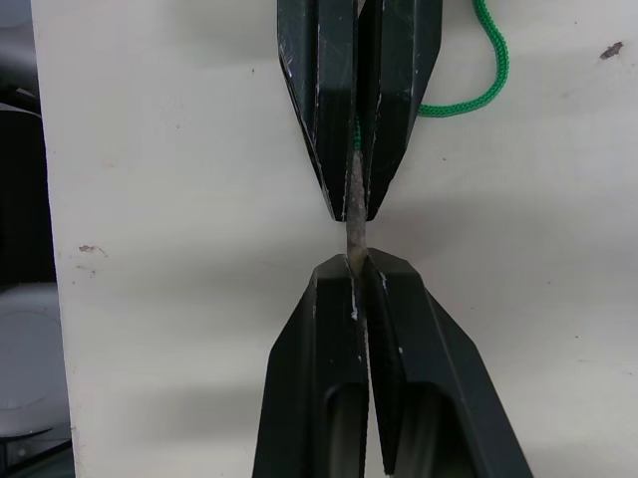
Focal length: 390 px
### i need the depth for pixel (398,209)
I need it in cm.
10.6 centimeters

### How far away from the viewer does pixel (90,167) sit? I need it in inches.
4.4 inches

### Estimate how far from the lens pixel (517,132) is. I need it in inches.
4.3 inches

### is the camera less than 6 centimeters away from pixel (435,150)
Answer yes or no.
no

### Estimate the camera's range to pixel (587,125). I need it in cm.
11.0 centimeters

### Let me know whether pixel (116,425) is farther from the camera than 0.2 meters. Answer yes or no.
no

